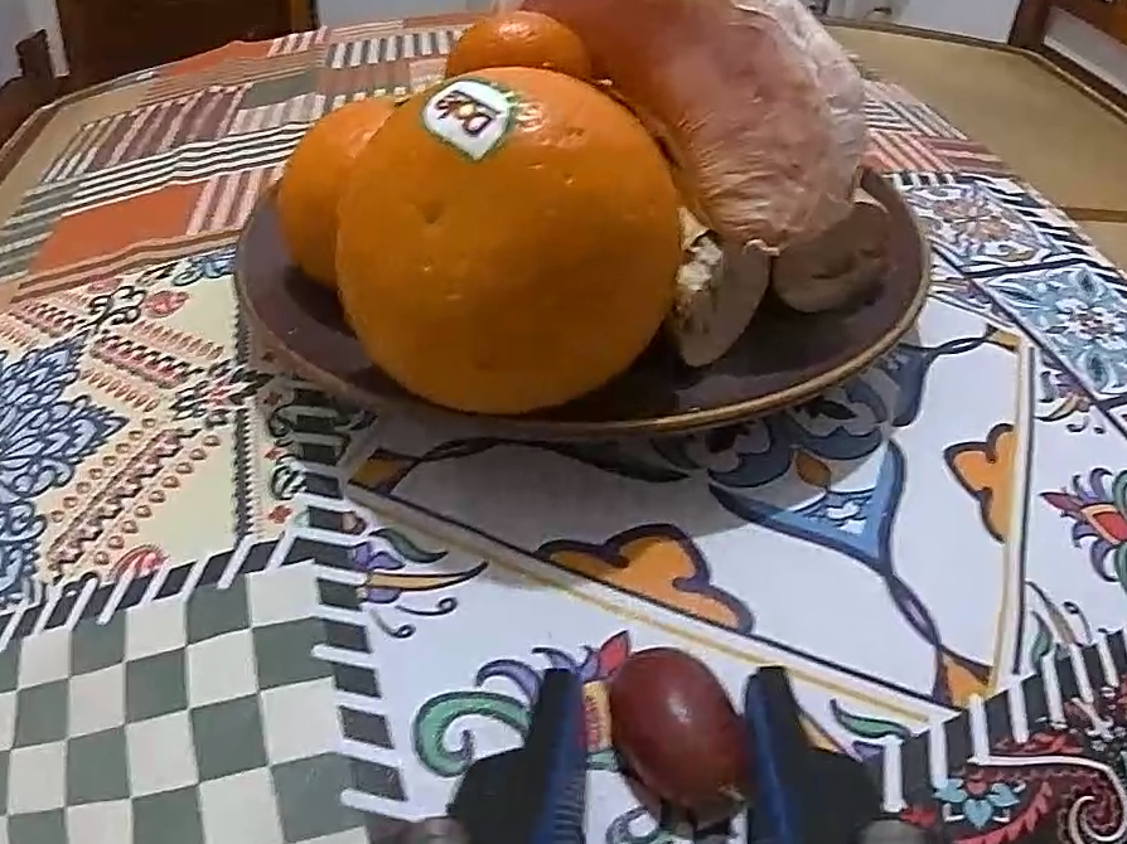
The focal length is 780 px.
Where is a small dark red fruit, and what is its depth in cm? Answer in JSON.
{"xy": [677, 732], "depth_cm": 11.5}
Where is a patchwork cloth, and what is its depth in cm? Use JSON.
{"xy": [82, 614], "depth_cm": 13.1}
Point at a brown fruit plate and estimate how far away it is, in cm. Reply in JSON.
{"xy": [789, 357], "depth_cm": 17.8}
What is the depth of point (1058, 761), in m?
0.129
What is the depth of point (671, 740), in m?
0.115
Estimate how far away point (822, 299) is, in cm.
19.3
